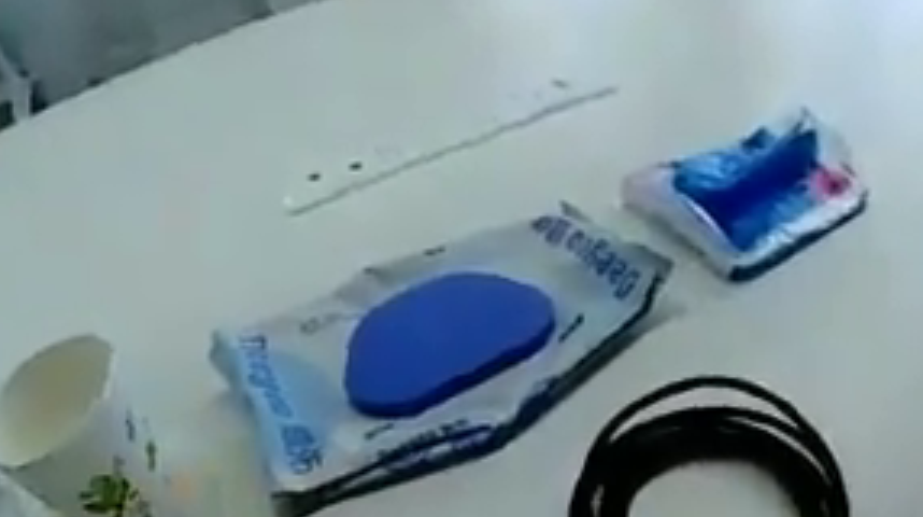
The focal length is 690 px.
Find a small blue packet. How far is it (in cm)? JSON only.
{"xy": [747, 198], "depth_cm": 38.7}
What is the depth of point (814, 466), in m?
0.25
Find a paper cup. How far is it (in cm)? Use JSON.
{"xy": [72, 441], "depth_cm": 21.1}
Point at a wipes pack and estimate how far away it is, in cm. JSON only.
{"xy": [288, 360], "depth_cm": 33.0}
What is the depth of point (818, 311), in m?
0.33
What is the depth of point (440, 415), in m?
0.30
